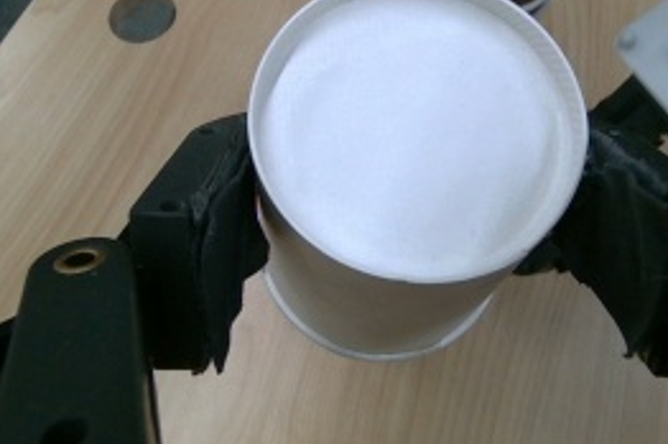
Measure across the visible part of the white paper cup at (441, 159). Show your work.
True span ≈ 5.1 cm
Opposite edges: (259, 183), (585, 141)
Span in the image = √((585 − 259)² + (183 − 141)²) = 329 px
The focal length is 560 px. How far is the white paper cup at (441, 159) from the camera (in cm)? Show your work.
Depth = focal length × true span / span in the image = 560 × 5.1 / 329 = 8.7 cm
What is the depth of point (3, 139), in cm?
36.5
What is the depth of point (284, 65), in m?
0.092
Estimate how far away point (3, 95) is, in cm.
37.9
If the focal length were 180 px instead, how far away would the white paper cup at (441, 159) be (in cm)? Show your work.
Depth = focal length × true span / span in the image = 180 × 5.1 / 329 = 2.8 cm
